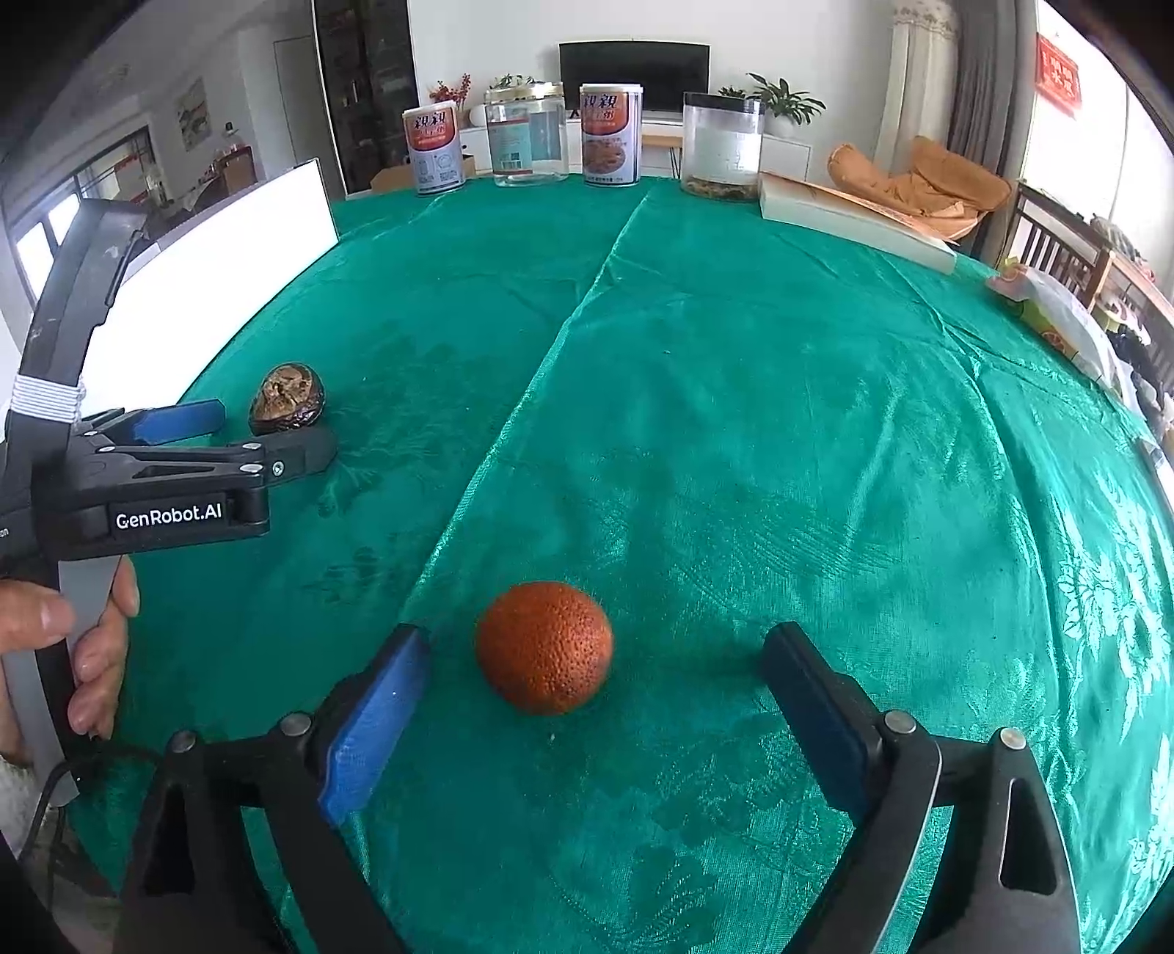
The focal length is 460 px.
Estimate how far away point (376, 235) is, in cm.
35.2
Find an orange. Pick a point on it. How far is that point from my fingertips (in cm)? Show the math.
Where the fingertips would meet: at (595, 636), depth ≈ 12.9 cm
Orange: at (544, 637), depth ≈ 10.0 cm
Forward = object depth - fingertip depth = 10.0 - 12.9 = -2.9 cm
Right of the fingertips ≈ -1.2 cm
Down from the fingertips ≈ -0.8 cm
Total distance = √(forward² + right² + down²) = √((-2.9)² + (-1.2)² + (-0.8)²) = 3.2 cm
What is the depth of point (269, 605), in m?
0.130
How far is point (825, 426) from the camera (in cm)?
17.2
